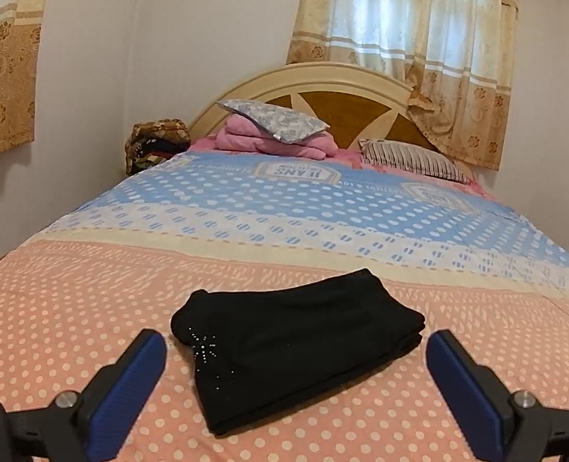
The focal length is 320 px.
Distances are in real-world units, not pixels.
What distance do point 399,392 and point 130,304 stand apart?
35.7 cm

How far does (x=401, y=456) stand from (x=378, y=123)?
187.6 cm

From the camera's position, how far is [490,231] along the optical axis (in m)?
0.881

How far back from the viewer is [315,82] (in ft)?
5.820

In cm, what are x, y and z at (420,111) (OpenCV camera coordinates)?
(83.4, -74.8, 175.8)

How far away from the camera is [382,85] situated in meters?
1.746

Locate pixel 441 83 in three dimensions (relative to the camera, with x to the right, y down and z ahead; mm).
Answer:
(996, -961, 1724)

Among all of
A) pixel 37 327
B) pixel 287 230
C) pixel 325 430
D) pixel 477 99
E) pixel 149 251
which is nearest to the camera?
pixel 325 430

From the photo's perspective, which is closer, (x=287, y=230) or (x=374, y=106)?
(x=287, y=230)

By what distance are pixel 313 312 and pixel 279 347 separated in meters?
0.075

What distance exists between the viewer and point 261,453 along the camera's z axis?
0.760ft

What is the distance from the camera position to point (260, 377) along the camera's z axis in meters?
0.282

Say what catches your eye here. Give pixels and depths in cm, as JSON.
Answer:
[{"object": "pink folded blanket", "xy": [256, 143], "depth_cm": 145.0}, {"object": "bed", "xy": [354, 457], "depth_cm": 23.4}]

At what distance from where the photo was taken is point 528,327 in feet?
1.296

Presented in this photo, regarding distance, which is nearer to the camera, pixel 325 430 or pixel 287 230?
pixel 325 430

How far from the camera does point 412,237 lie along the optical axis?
748 mm

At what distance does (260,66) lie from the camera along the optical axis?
1797 millimetres

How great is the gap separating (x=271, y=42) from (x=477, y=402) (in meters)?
2.077
